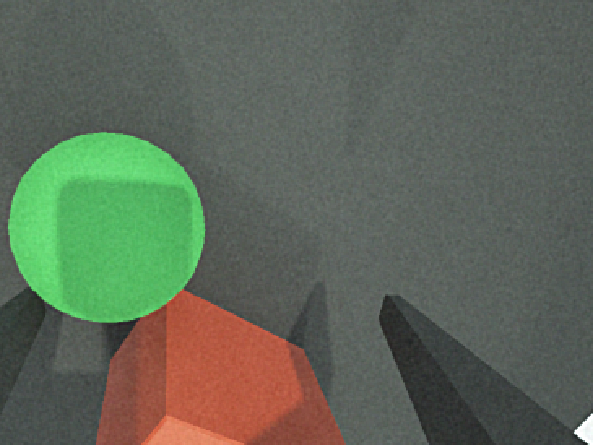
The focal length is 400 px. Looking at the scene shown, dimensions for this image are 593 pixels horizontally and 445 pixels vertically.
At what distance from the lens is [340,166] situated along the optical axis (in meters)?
0.159

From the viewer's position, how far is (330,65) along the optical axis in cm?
14.3

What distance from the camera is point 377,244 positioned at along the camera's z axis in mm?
179

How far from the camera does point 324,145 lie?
0.154 metres

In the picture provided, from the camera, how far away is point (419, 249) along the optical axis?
187 millimetres

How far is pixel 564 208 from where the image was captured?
19.9 cm

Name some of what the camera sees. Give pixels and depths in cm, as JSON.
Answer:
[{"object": "ball", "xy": [106, 228], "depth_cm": 8.7}, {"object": "block", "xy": [216, 432], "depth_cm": 10.6}]

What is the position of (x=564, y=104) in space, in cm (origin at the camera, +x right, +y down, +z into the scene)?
(9.6, -4.3, 17.7)

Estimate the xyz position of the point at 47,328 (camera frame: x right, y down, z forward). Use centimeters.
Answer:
(-10.5, 4.5, 14.9)

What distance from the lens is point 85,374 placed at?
0.163 metres

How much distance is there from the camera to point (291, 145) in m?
0.150

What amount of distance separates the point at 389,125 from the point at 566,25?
65 mm
